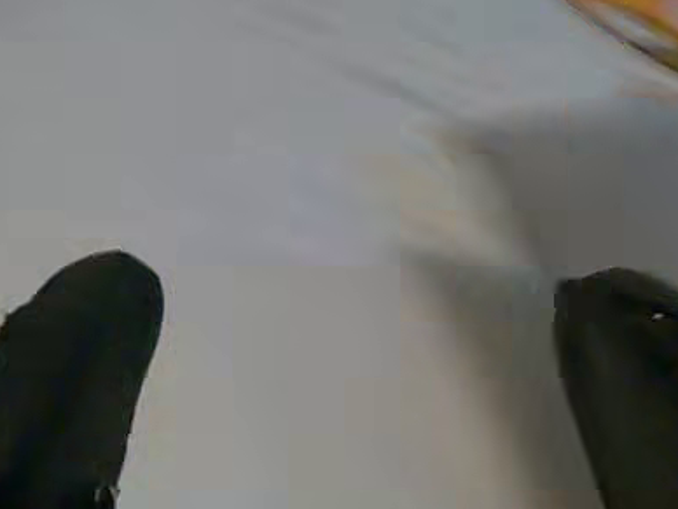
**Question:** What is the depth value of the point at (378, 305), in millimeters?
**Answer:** 369 mm.

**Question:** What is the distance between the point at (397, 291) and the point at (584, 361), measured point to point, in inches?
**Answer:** 11.3 in.

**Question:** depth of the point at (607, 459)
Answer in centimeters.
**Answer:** 8.7 cm.

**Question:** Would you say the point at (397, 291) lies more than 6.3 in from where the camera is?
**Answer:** Yes.

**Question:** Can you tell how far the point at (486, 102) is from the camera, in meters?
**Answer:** 0.565 m.

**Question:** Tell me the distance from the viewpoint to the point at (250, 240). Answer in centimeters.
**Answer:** 39.6 cm.

